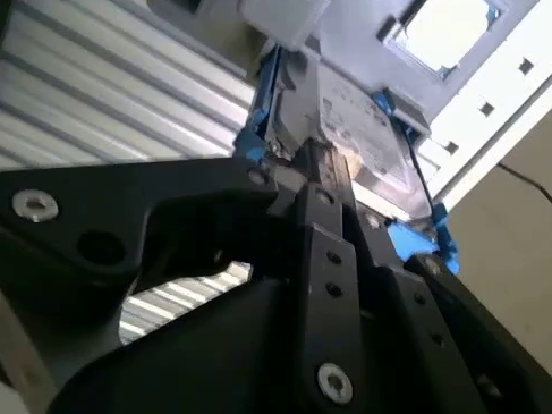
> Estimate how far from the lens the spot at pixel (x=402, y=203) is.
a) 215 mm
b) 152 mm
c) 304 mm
a)
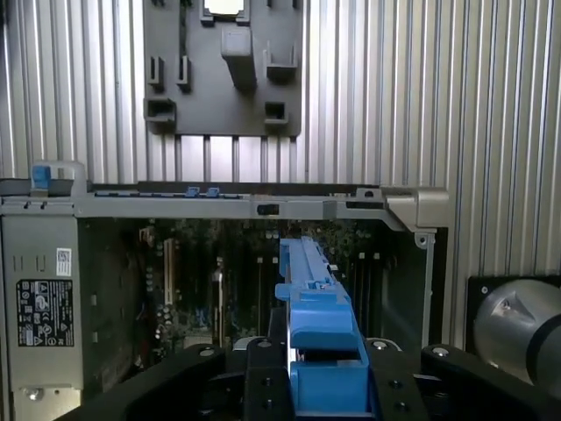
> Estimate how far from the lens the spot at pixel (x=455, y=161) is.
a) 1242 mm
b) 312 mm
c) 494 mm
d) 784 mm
c)
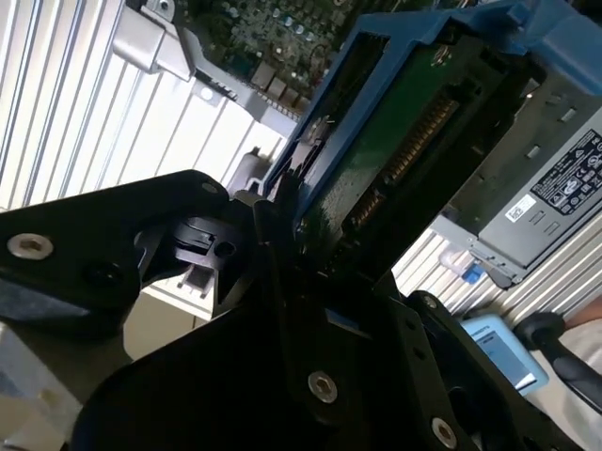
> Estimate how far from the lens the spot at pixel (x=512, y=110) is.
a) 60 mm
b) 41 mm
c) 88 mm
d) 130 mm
c)
